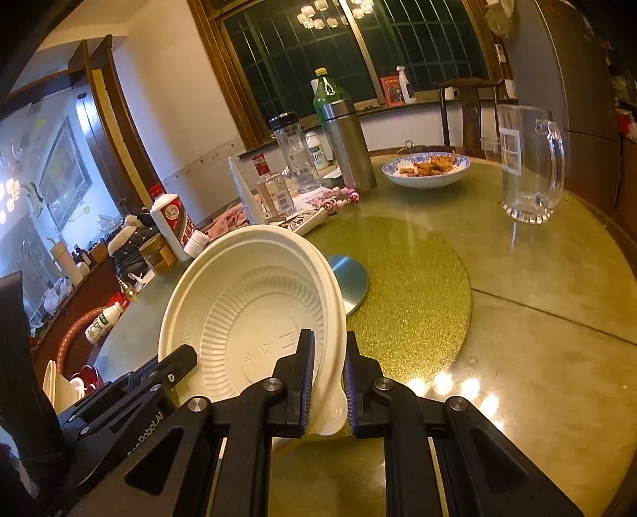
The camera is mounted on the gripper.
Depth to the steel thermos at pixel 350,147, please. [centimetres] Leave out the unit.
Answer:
41.7
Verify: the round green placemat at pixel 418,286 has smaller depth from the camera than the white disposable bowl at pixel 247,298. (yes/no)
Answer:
no
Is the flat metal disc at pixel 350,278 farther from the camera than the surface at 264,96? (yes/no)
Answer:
no
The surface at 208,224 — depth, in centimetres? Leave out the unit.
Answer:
70.7
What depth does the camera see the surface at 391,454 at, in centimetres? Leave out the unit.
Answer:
5.0
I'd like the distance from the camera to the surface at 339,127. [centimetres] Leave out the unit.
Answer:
39.4
